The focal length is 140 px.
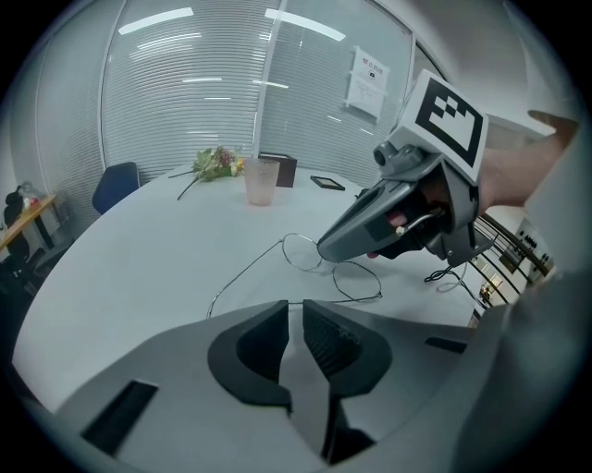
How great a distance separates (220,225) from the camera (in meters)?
0.225

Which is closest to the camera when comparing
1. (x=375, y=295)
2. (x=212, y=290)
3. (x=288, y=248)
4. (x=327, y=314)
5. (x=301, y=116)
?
(x=327, y=314)

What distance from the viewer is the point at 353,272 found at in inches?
7.34

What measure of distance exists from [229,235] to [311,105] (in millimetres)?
929

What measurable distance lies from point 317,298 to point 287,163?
40.5 cm

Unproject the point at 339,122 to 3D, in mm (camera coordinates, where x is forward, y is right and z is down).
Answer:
(769, 292, -757)

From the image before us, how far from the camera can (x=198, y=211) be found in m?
0.252

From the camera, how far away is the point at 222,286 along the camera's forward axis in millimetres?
137

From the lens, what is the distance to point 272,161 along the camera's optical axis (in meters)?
0.300

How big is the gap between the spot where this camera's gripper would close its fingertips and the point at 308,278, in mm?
59

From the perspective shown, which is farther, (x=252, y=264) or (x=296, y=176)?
(x=296, y=176)

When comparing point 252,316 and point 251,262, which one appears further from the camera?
point 251,262

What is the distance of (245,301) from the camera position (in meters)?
0.129

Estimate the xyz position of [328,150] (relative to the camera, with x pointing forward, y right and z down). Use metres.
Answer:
(0.870, 0.223, -0.587)

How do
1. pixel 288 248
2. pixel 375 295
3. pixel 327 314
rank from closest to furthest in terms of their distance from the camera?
pixel 327 314
pixel 375 295
pixel 288 248

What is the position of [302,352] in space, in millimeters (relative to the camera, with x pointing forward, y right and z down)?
(99, 5, 102)

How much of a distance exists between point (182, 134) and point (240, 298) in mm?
925

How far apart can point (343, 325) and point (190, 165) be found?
91.5 cm

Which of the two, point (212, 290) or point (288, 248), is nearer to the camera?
point (212, 290)

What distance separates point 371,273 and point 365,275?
0.038ft

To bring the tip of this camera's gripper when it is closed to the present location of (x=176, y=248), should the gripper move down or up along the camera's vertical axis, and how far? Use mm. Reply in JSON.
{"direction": "up", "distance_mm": 33}

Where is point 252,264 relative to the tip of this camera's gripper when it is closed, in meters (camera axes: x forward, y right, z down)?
(0.060, -0.064, -0.015)

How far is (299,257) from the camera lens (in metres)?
0.198

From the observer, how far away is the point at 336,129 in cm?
79.6

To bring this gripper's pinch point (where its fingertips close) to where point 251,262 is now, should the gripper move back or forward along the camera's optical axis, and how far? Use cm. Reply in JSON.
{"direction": "forward", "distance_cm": 6.3}

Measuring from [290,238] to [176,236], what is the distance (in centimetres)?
18.7

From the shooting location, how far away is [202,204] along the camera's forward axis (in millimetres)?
276
